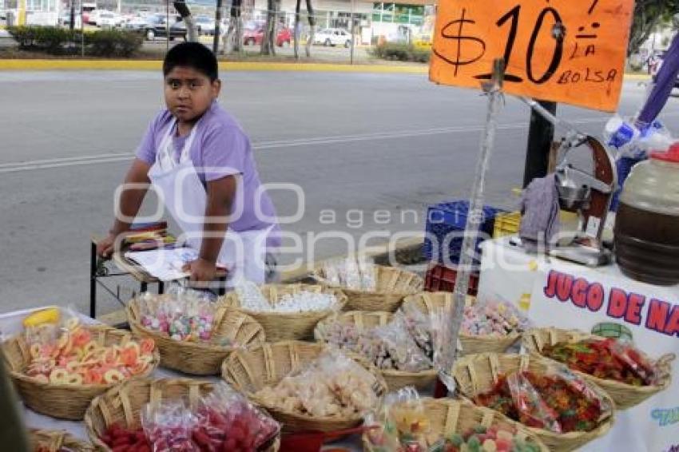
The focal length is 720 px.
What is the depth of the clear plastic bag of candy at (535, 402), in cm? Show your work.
Endpoints: (509, 374), (557, 432)
True span ≈ 21.9 cm
Span in the image = sqrt((557 - 509)^2 + (432 - 374)^2) = 75 px
Depth = focal length * true span / span in the image = 720 * 21.9 / 75 = 210.2 cm
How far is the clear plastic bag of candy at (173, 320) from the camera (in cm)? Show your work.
Endpoints: (140, 312), (213, 321)
True span ≈ 24.7 cm
Span in the image = sqrt((213 - 140)^2 + (321 - 312)^2) = 74 px
Depth = focal length * true span / span in the image = 720 * 24.7 / 74 = 240.3 cm
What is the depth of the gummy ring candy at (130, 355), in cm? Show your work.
Endpoints: (131, 344), (131, 366)
True span ≈ 6.6 cm
Span in the image = 366 - 344 = 22 px
Depth = focal length * true span / span in the image = 720 * 6.6 / 22 = 216.0 cm
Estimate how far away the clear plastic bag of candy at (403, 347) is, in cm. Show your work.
Endpoints: (375, 359), (431, 359)
True span ≈ 18.3 cm
Span in the image = 431 - 375 = 56 px
Depth = focal length * true span / span in the image = 720 * 18.3 / 56 = 235.3 cm
